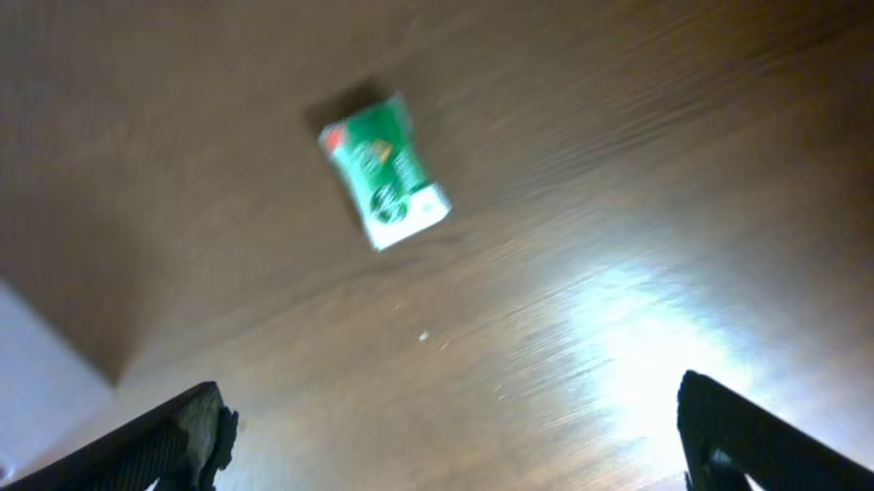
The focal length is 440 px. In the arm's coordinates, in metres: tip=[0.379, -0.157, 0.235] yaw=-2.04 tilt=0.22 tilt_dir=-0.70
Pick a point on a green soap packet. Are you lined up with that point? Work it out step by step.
Green soap packet: at (402, 203)
Going straight down, the gripper lands at: (418, 228)
Offset right in the image: about -0.011 m
Offset up in the image: about 0.017 m
Image right, in the arm's axes = (cos(yaw), sin(yaw)) = (cos(-2.04), sin(-2.04)) = (-0.452, -0.892)
Image up, in the arm's axes = (-sin(yaw), cos(yaw)) = (0.892, -0.452)
Move = offset right * image right + offset up * image up = -0.011 * (-0.452, -0.892) + 0.017 * (0.892, -0.452) = (0.020, 0.002) m
New position = tip + move = (0.379, -0.157) + (0.020, 0.002) = (0.399, -0.155) m
Distance to move = sqrt(0.020^2 + 0.002^2) = 0.02010 m
Lined up (within 0.02 m)? 0.02010 >= 0.02, so no
